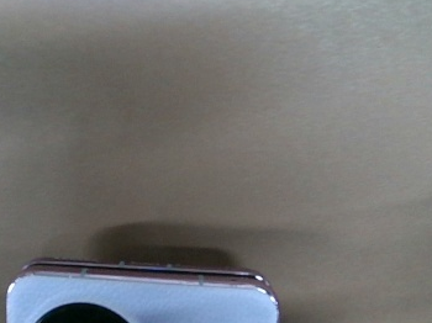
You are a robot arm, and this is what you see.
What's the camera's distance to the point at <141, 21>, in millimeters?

around 139 millimeters

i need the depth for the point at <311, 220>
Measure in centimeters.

around 15.6 centimeters

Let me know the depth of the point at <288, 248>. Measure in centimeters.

around 15.8 centimeters

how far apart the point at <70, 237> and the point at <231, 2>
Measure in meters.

around 0.087 meters

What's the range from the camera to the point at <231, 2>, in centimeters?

around 13.9 centimeters

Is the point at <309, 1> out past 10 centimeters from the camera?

yep

